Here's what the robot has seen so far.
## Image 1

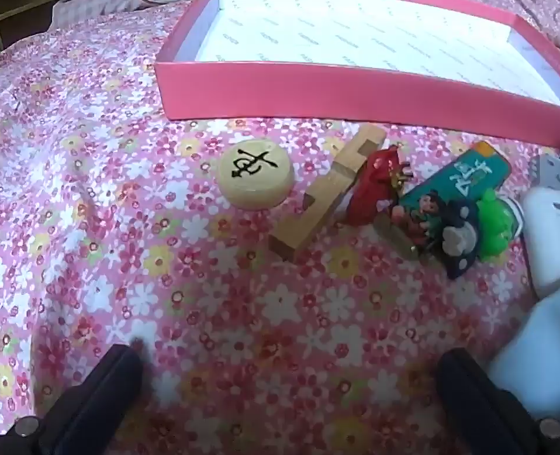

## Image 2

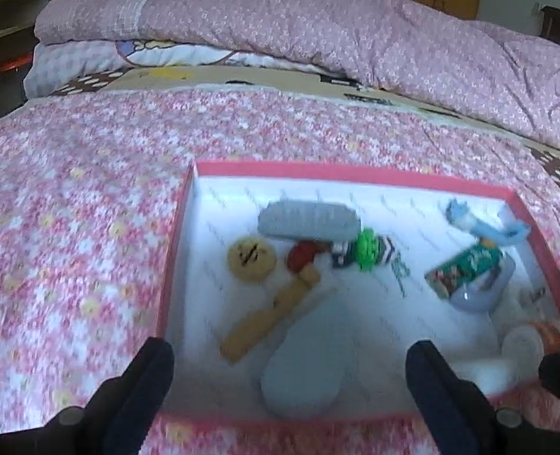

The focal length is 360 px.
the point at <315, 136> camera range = 40.5 centimeters.
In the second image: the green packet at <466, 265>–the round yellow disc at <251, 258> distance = 15.4 centimeters.
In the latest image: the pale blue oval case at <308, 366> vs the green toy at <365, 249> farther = The green toy.
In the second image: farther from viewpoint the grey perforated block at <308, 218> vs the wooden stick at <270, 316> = The grey perforated block.
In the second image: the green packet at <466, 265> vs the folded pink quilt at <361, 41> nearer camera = The green packet.
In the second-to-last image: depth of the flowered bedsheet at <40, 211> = 14.1 centimeters.
